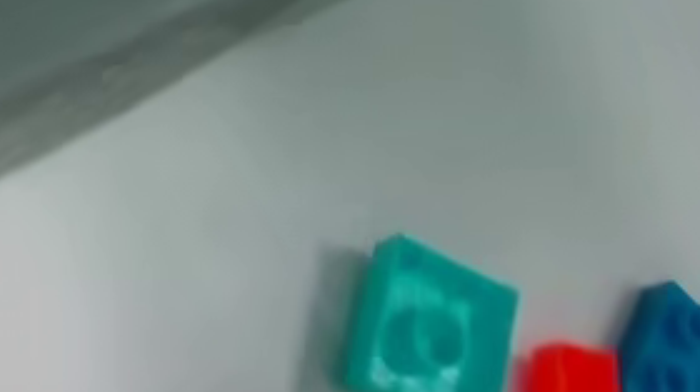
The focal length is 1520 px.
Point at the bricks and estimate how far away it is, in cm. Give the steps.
Position in the image: (428, 328)
Edge pixels: (348, 309), (511, 360)
Size in the image = sqrt((511 - 348)^2 + (360 - 309)^2) = 171 px
Real size ≈ 3.5 cm
Depth = focal length * real size / size in the image = 1520 * 3.5 / 171 = 31.1 cm
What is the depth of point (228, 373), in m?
0.288
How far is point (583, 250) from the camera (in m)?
0.343
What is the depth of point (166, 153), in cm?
29.5
